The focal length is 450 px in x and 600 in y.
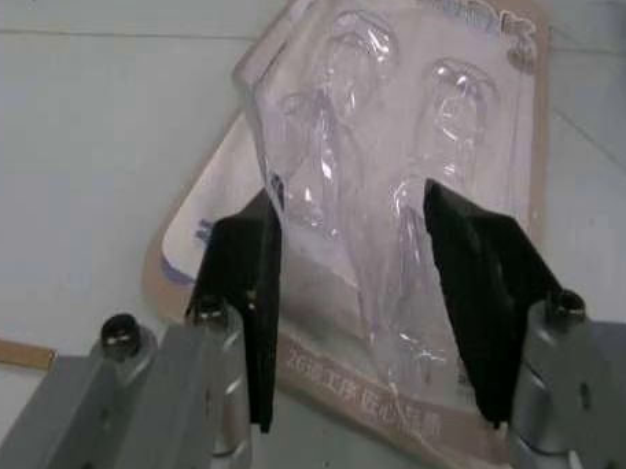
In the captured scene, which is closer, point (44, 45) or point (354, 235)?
point (354, 235)

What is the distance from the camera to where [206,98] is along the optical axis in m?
0.17

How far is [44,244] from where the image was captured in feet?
0.44

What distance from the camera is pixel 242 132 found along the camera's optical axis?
6.48 inches

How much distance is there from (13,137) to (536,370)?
0.570ft

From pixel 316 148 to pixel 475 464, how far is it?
0.293ft

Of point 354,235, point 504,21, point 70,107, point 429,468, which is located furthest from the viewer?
point 504,21

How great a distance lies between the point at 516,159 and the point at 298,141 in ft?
0.27

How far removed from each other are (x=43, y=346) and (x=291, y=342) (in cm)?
6.6

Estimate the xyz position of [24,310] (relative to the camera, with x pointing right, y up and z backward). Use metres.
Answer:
(-0.081, -0.016, -0.122)

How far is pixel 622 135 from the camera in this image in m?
0.17

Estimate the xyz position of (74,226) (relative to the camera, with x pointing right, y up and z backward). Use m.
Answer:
(-0.075, 0.002, -0.138)

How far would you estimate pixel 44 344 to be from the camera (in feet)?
0.38

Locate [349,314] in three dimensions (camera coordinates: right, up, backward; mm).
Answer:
(11, -18, -133)

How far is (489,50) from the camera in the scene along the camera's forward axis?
0.664ft

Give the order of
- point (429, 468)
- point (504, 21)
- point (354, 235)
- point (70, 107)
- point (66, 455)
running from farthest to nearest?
1. point (504, 21)
2. point (70, 107)
3. point (354, 235)
4. point (429, 468)
5. point (66, 455)

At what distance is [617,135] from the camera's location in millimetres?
175

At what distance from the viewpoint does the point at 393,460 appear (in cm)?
11.2

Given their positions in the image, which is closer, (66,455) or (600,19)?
(66,455)

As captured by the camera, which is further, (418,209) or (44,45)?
(44,45)

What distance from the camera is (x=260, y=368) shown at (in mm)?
95
